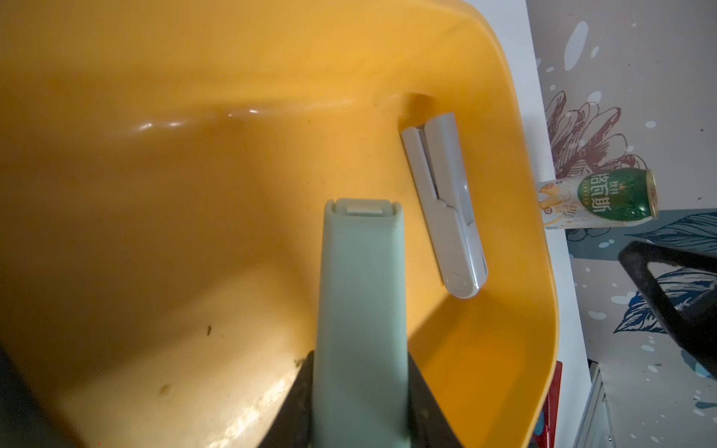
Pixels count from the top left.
point (548, 348) depth (from camera) - 0.19m
point (118, 291) depth (from camera) - 0.10m
point (140, 349) depth (from camera) - 0.10m
point (274, 377) depth (from camera) - 0.13m
point (70, 16) depth (from camera) - 0.07m
point (142, 272) depth (from camera) - 0.10m
